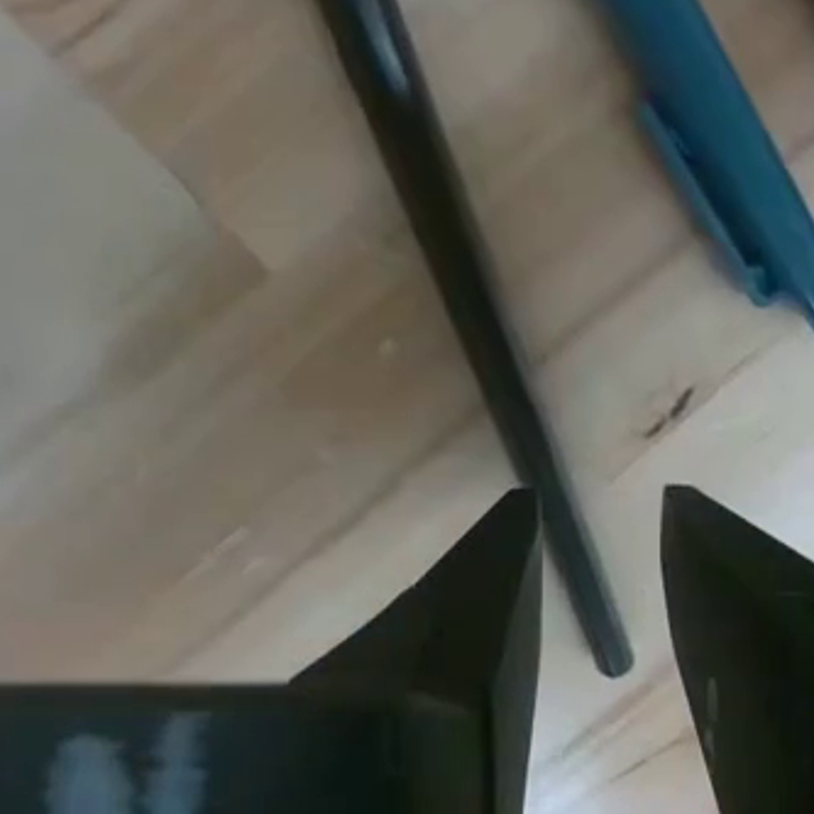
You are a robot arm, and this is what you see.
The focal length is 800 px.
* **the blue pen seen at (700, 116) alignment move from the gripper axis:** 0.4 inches to the right, 2.0 inches up
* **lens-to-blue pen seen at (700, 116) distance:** 3.8 inches
